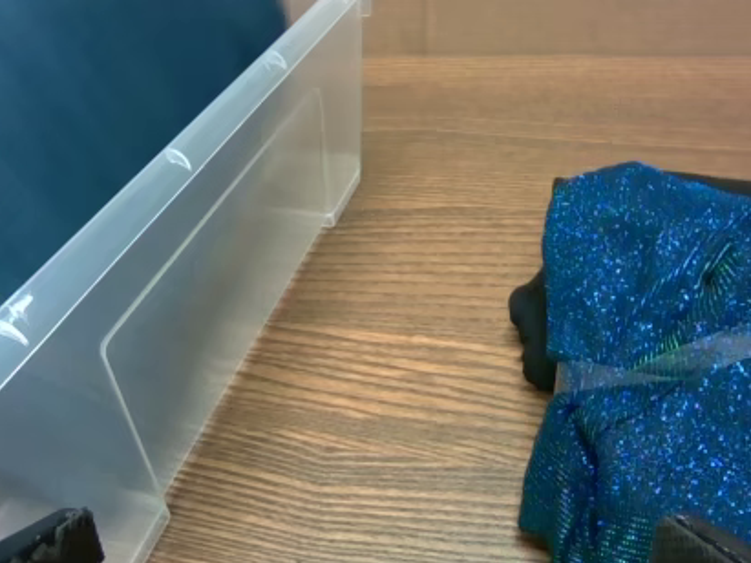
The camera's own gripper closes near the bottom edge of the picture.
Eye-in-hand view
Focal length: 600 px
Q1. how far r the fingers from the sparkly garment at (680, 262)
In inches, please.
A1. About 6.6 in from the sparkly garment at (680, 262).

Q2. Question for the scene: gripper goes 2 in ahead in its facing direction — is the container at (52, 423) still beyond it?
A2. Yep.

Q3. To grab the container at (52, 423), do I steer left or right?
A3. Confirmed: left.

